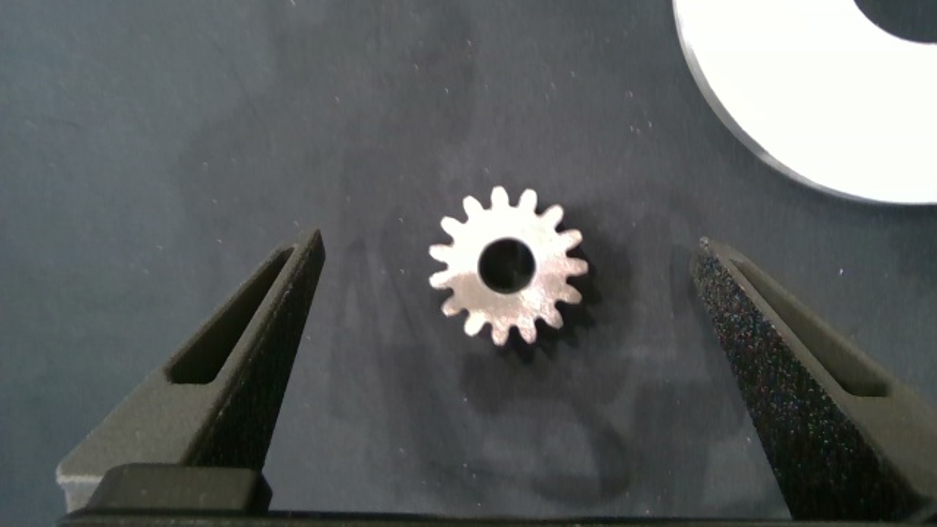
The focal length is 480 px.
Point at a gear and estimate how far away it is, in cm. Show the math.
Location: (502, 305)
Edge pixels: (464, 310), (563, 211)
Size in pixels = √((563 - 464)² + (310 - 211)²) = 140 px
Real size ≈ 3.7 cm
Depth = focal length · real size / size in pixels = 480 · 3.7 / 140 = 12.7 cm
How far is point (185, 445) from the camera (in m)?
0.066
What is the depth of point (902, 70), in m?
0.132
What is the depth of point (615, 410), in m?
0.152
